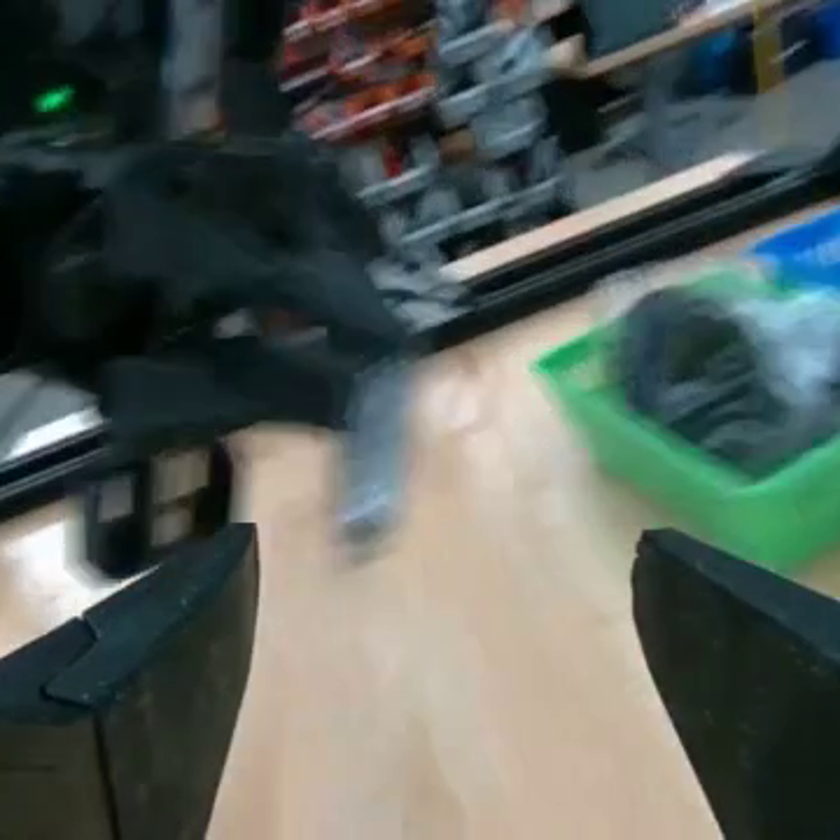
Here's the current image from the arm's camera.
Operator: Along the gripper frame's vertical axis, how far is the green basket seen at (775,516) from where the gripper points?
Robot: down 6.4cm
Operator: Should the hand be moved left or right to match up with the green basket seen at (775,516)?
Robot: right
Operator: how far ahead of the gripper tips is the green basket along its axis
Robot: about 13.3cm
